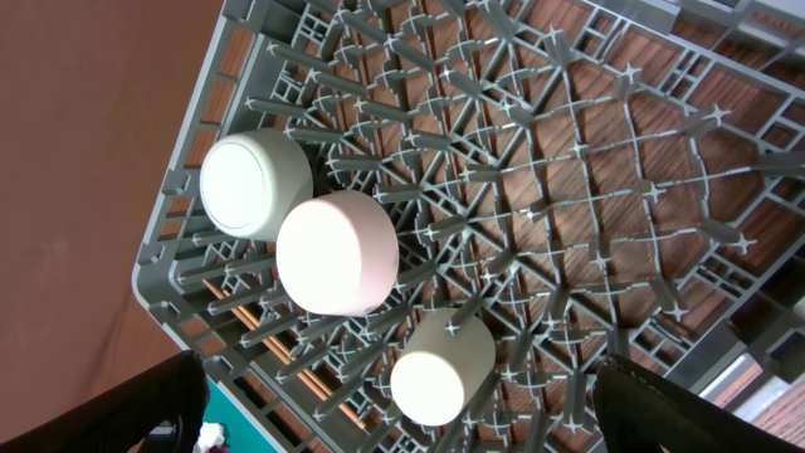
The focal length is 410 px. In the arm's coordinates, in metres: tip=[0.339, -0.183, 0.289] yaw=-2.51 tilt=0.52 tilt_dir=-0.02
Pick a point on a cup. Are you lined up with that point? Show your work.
Cup: at (255, 184)
Where the gripper would land: (536, 229)
Gap right in the image ≈ -0.236 m
Gap up in the image ≈ 0.036 m
Image right, in the arm's axes = (cos(yaw), sin(yaw)) = (cos(-2.51), sin(-2.51)) = (-0.807, -0.590)
Image up, in the arm's axes = (-sin(yaw), cos(yaw)) = (0.590, -0.807)
Move = gap right × image right + gap up × image up = -0.236 × (-0.807, -0.590) + 0.036 × (0.590, -0.807) = (0.212, 0.110) m
New position = tip + move = (0.339, -0.183) + (0.212, 0.110) = (0.551, -0.073) m
Length of the move = √(0.212² + 0.110²) = 0.239 m
Lined up (within 0.02 m)? 0.239 ≥ 0.02, so no
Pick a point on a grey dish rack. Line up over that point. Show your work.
Grey dish rack: at (437, 178)
Where the gripper would land: (536, 229)
Gap right in the image ≈ -0.091 m
Gap up in the image ≈ 0.043 m
Image right, in the arm's axes = (cos(yaw), sin(yaw)) = (cos(-2.51), sin(-2.51)) = (-0.807, -0.590)
Image up, in the arm's axes = (-sin(yaw), cos(yaw)) = (0.590, -0.807)
Move = gap right × image right + gap up × image up = -0.091 × (-0.807, -0.590) + 0.043 × (0.590, -0.807) = (0.099, 0.019) m
New position = tip + move = (0.339, -0.183) + (0.099, 0.019) = (0.438, -0.164) m
Length of the move = √(0.099² + 0.019²) = 0.101 m
Lined up before the move (within 0.02 m)? 0.101 ≥ 0.02, so no
